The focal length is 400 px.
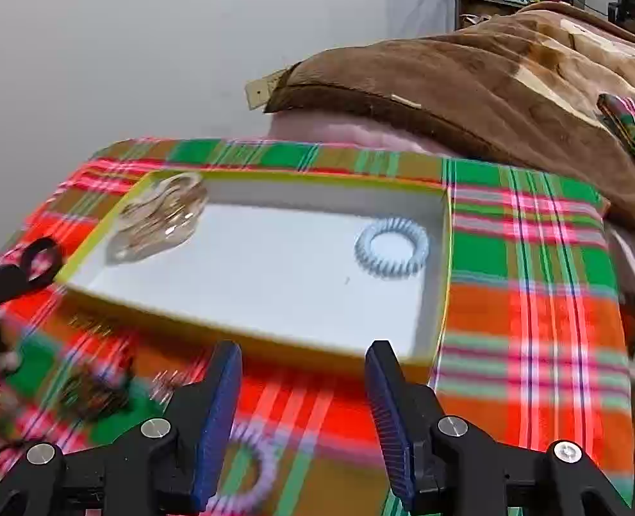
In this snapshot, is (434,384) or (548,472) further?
(434,384)

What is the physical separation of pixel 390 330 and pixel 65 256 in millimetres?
306

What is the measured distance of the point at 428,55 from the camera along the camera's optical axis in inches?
20.47

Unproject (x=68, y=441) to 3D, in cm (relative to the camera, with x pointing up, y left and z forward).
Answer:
(-12.1, 16.1, 19.9)

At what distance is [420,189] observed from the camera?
11.45 inches

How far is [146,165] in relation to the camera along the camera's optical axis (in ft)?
1.406

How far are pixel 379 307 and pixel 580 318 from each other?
142 mm

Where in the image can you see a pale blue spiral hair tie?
[391,248]

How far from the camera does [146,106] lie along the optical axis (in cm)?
92.3

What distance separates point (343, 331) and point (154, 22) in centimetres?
96.7

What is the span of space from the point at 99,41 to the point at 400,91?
74.9 cm

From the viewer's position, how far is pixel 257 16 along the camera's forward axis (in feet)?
3.406

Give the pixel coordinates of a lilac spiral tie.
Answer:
[249,474]

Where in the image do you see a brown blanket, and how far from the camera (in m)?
[528,112], 0.481 m

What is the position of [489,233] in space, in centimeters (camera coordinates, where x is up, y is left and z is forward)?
(2.0, -13.8, 29.3)

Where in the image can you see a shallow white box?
(278, 285)

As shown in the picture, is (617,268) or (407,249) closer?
(407,249)

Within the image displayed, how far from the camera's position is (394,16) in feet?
4.918

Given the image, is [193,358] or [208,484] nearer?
[208,484]

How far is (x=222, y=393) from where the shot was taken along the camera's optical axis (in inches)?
3.73

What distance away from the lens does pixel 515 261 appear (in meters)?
0.268
